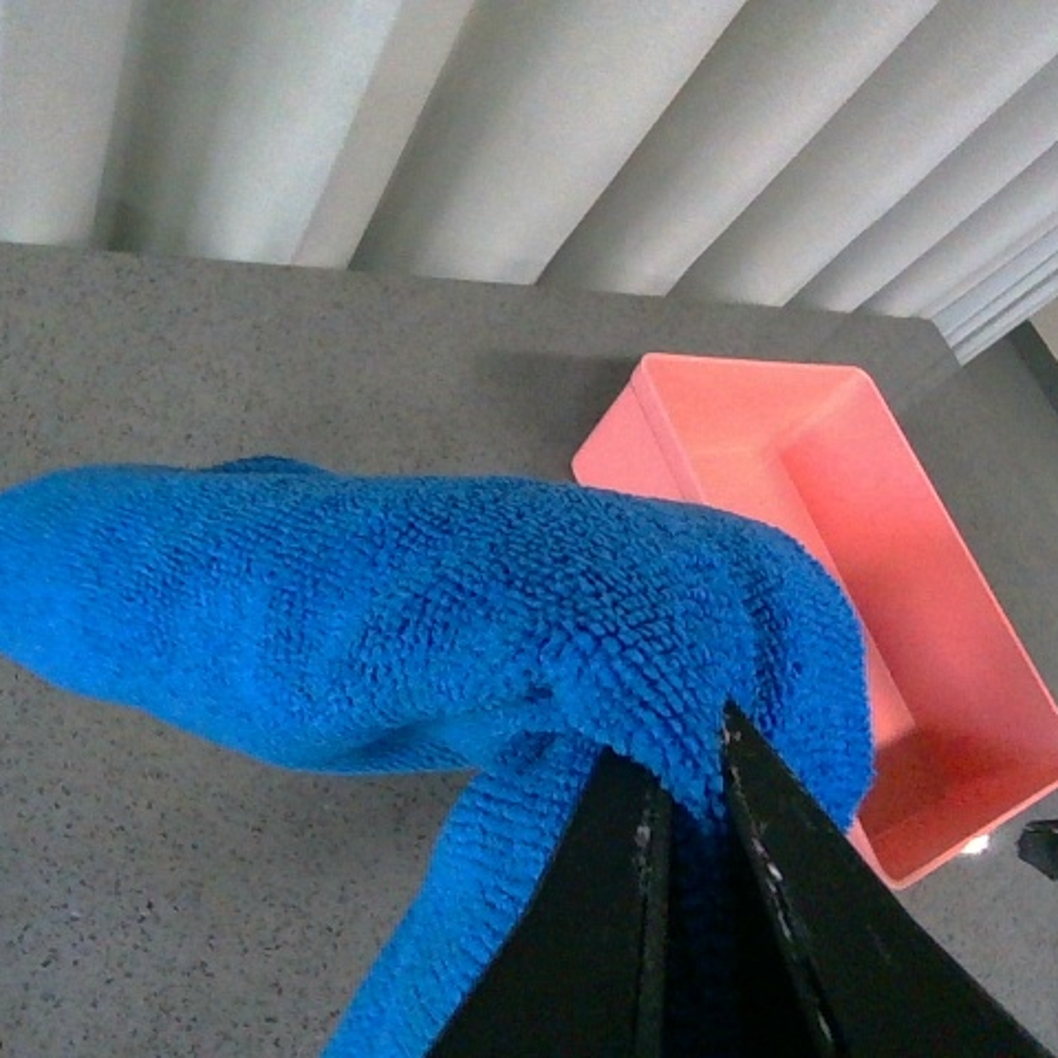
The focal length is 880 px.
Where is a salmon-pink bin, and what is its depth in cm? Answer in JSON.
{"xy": [794, 446], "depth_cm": 73.6}
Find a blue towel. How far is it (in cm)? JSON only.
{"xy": [314, 618], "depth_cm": 11.7}
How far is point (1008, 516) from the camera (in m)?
0.958
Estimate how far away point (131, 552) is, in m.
0.139
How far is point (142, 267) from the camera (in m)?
0.499
